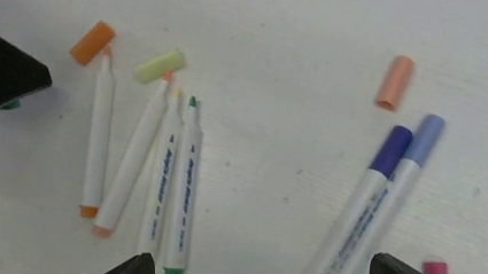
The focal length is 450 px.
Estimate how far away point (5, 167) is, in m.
0.296
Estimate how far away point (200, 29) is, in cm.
29.1
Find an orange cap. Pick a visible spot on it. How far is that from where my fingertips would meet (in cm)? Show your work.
Where the fingertips would meet: pixel (261, 249), depth ≈ 14.9 cm
Orange cap: pixel (397, 78), depth ≈ 26.1 cm
Forward = object depth - fingertip depth = 26.1 - 14.9 = 11.2 cm
Right of the fingertips ≈ 7.8 cm
Down from the fingertips ≈ -8.6 cm
Distance = √(forward² + right² + down²) = √(11.2² + 7.8² + (-8.6)²) = 16.1 cm
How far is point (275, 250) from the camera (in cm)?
26.6
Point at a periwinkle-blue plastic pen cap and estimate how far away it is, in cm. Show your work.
Position in the image: (428, 133)
Opposite edges: (413, 160), (437, 115)
Apparent span = √((437 - 413)² + (160 - 115)²) = 51 px
True span ≈ 2.9 cm
Depth = focal length × true span / apparent span = 450 × 2.9 / 51 = 25.6 cm
